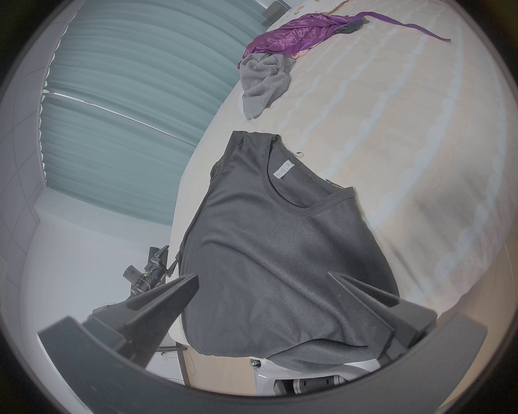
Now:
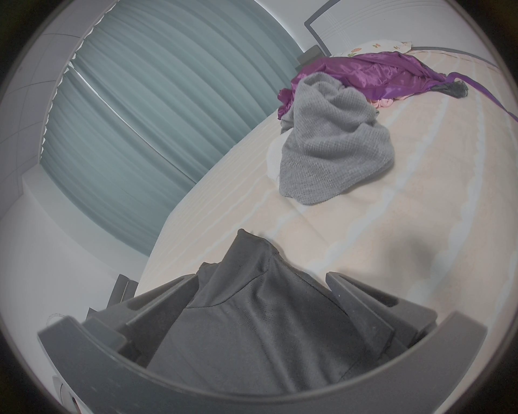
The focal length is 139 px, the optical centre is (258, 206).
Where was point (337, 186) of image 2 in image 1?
[262, 104]
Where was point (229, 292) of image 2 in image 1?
[228, 163]
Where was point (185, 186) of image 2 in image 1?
[187, 152]
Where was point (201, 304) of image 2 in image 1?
[217, 178]
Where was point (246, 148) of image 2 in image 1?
[230, 103]
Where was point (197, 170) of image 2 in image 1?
[193, 135]
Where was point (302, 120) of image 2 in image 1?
[244, 82]
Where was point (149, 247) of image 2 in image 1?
[170, 217]
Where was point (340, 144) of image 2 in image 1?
[257, 88]
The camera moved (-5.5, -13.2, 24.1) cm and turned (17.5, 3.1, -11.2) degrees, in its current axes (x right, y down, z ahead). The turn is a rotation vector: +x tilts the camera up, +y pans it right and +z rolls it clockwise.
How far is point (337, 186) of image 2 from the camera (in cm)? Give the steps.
Match in image 1: (262, 104)
Lens distortion: too large to triangulate
Estimated depth ≈ 14.1 cm
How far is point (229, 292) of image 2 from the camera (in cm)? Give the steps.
Match in image 1: (228, 163)
Lens distortion: too large to triangulate
Estimated depth ≈ 16.1 cm
